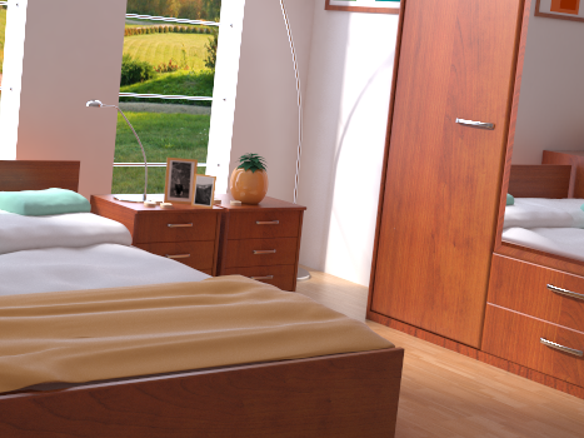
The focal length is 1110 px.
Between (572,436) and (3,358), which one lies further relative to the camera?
(572,436)

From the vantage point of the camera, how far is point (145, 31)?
23.5ft

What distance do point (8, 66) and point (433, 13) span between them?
187 cm

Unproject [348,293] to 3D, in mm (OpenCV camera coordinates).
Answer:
(260, 349, 5334)

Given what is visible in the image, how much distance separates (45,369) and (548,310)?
2174 mm

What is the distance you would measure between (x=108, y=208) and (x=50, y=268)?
3.02 ft

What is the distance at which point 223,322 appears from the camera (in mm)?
3261

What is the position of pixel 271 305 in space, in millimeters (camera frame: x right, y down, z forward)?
(-64, 265, 3434)

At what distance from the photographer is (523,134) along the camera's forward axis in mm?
4220

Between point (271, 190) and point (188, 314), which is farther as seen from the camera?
point (271, 190)

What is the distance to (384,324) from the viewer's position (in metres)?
4.80

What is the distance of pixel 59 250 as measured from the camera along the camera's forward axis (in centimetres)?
404

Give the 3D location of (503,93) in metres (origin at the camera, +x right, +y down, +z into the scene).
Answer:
(0.79, -0.48, 4.29)

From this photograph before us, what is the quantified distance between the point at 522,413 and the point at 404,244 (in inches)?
41.9

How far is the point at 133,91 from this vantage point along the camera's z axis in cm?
721

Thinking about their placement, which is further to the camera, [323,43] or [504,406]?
[323,43]

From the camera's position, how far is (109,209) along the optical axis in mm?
4589

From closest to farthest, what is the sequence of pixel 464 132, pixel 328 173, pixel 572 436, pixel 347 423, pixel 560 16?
pixel 347 423
pixel 572 436
pixel 560 16
pixel 464 132
pixel 328 173

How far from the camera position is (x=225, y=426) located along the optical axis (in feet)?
9.60

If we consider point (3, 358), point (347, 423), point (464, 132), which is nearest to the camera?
point (3, 358)

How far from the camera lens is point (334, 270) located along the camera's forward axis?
18.7ft

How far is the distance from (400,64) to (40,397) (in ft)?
8.54

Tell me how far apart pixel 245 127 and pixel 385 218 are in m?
1.14
